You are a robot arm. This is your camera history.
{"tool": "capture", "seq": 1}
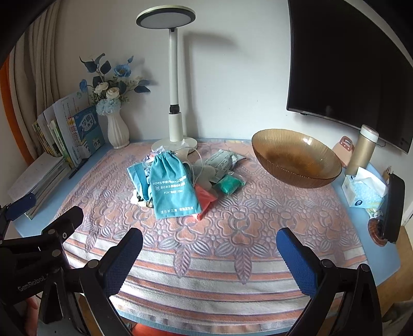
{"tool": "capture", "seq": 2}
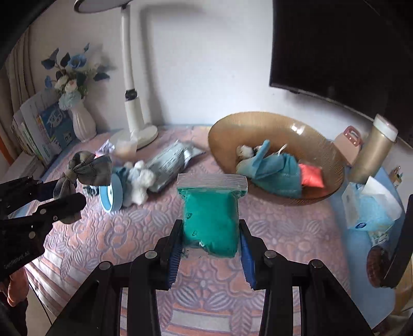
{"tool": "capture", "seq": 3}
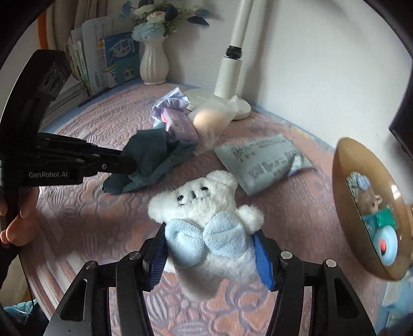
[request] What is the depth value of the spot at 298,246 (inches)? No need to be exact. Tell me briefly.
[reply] Depth: 6 inches.
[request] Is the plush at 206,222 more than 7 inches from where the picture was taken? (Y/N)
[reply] N
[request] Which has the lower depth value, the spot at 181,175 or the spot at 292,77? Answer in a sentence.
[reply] The spot at 181,175 is closer to the camera.
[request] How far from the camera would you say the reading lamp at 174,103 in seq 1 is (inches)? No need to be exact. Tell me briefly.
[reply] Around 19 inches.
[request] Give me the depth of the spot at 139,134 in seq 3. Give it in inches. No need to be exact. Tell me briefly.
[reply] 6 inches or so.
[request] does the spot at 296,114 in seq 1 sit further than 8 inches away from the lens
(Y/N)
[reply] Y
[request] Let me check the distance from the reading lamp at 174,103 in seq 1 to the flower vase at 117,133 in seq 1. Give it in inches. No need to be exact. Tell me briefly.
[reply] roughly 10 inches
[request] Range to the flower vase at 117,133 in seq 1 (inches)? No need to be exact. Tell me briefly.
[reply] 21 inches or so.
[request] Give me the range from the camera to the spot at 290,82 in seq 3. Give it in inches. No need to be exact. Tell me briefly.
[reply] Roughly 11 inches from the viewpoint.
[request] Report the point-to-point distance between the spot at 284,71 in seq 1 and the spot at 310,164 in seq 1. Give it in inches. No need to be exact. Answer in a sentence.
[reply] The distance is about 13 inches.
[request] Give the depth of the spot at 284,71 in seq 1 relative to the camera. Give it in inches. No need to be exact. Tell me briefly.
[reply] 16 inches.
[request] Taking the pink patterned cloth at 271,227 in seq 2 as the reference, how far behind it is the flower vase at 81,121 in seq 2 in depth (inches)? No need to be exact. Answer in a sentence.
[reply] The flower vase at 81,121 in seq 2 sits 7 inches further back.
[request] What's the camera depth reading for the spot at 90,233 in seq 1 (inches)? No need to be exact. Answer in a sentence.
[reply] I'd say 10 inches.
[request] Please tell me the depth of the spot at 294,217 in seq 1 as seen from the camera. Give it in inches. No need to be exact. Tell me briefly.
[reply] Somewhere near 11 inches.
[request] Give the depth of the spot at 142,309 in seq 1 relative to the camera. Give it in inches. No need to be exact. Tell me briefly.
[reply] Close to 6 inches.
